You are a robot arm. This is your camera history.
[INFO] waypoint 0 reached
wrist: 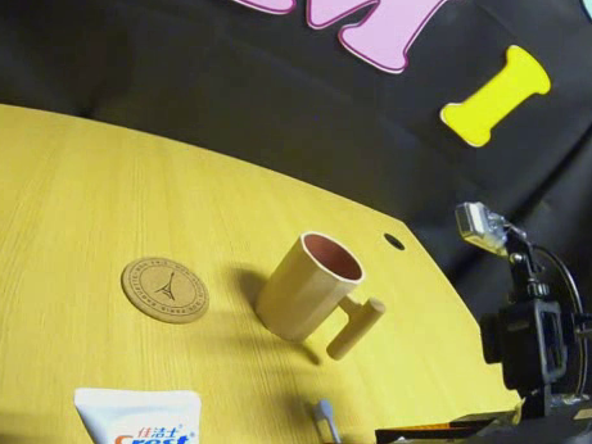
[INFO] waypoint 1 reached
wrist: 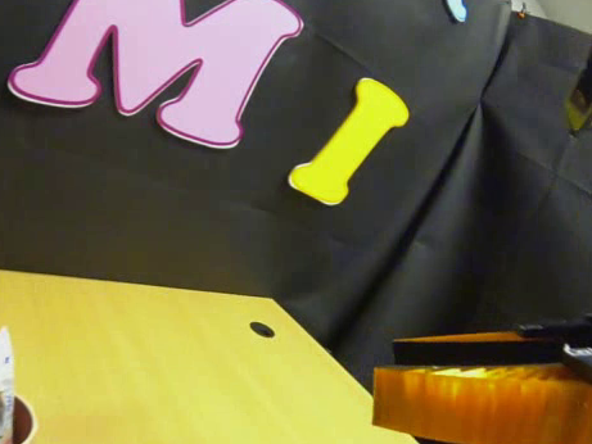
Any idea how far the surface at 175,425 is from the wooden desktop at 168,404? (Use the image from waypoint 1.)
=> 4 centimetres
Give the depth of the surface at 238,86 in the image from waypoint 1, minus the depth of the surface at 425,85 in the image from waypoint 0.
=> -13 centimetres
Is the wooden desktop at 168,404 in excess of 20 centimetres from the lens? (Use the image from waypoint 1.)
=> yes
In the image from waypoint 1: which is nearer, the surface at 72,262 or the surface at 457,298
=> the surface at 72,262
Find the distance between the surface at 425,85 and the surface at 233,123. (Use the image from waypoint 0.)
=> 38 centimetres
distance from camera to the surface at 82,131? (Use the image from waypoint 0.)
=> 60 centimetres
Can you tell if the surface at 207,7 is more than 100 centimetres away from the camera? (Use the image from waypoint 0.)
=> no
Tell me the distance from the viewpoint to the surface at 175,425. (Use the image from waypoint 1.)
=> 41 centimetres
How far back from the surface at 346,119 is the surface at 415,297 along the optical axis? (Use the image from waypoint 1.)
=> 24 centimetres
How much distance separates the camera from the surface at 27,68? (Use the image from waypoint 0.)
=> 52 centimetres
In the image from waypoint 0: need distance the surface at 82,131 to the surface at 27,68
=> 16 centimetres
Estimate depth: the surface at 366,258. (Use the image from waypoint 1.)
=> 97 centimetres
